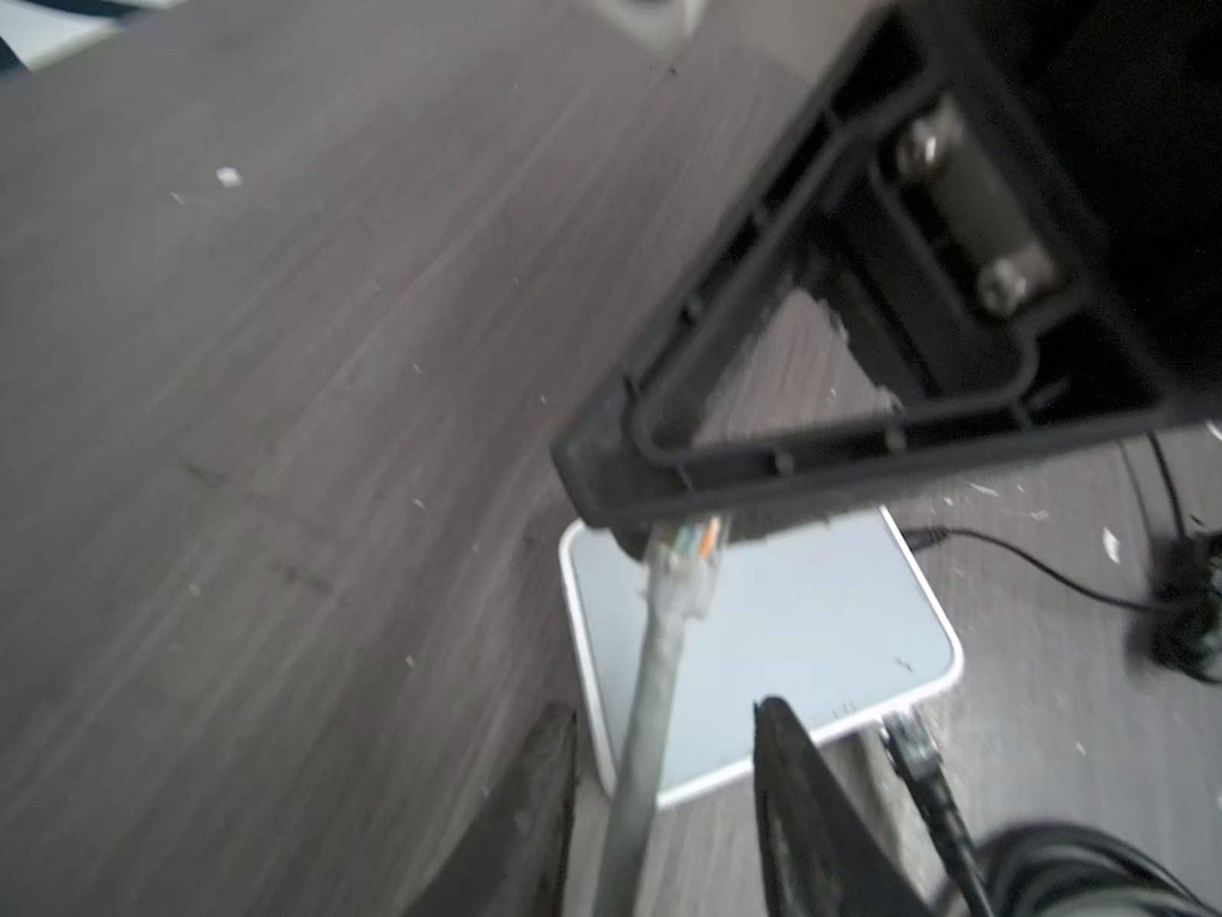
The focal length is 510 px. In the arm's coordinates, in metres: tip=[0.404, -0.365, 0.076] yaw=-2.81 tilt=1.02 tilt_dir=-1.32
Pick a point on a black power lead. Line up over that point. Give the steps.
Black power lead: pixel (1210, 565)
Where the gripper would land: (656, 734)
Gap right in the picture ≈ 0.219 m
Gap up in the picture ≈ 0.056 m
Picture right, in the arm's axes = (cos(yaw), sin(yaw)) = (cos(-2.81), sin(-2.81)) = (-0.946, -0.326)
Picture up, in the arm's axes = (-sin(yaw), cos(yaw)) = (0.326, -0.946)
Move = gap right × picture right + gap up × picture up = 0.219 × (-0.946, -0.326) + 0.056 × (0.326, -0.946) = (-0.189, -0.124) m
New position = tip + move = (0.404, -0.365) + (-0.189, -0.124) = (0.215, -0.489) m
Distance to move = √((-0.189)² + (-0.124)²) = 0.226 m
Already lined up (within 0.02 m)? 0.226 ≥ 0.02, so no
